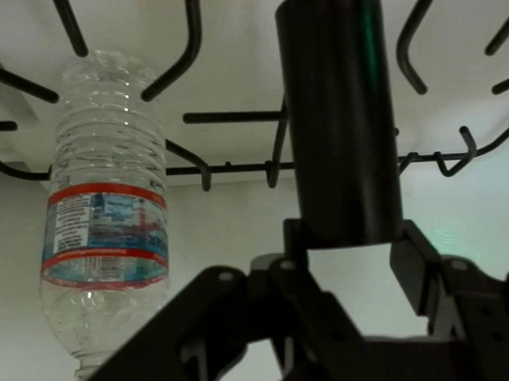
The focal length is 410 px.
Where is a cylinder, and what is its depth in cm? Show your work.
Position in the image: (337, 94)
Edge pixels: (290, 126), (392, 115)
Size in pixels = √((392 − 290)² + (126 − 115)²) = 103 px
Actual size ≈ 3.7 cm
Depth = focal length × actual size / size in pixels = 410 × 3.7 / 103 = 14.7 cm
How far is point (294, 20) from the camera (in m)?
0.146
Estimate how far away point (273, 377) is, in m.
0.371
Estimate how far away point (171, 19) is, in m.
0.247
